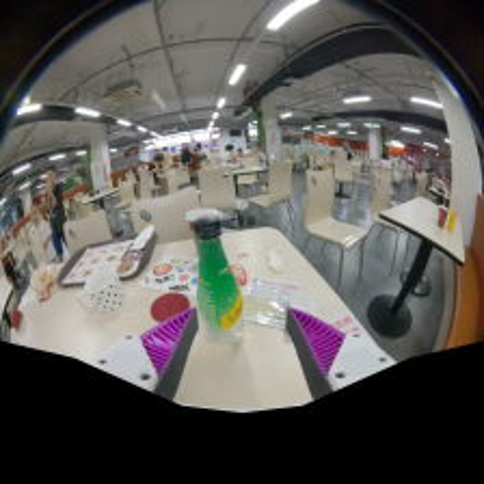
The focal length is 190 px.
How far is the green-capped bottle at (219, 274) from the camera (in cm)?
20.6
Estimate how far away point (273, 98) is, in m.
5.04
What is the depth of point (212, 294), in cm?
20.0
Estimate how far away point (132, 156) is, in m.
5.89
